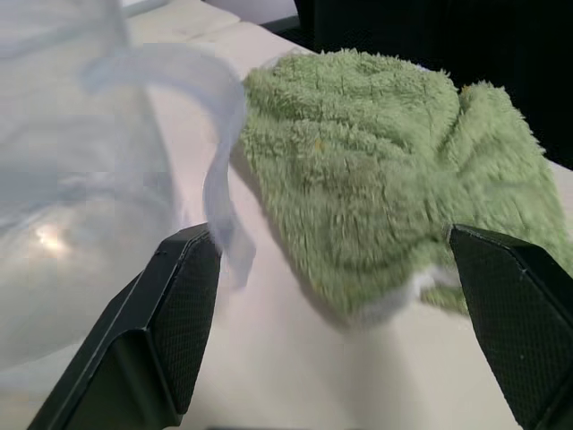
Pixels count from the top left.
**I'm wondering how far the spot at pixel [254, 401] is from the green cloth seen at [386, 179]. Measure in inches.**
3.4 in.

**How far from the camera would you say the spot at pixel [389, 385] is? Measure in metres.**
0.112 m.

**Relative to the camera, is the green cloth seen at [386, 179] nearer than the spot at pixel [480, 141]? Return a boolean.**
True

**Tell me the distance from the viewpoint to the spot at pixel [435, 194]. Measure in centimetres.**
12.4 cm.

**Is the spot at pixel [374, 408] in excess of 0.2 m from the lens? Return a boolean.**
False

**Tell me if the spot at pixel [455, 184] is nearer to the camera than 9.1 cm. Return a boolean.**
False

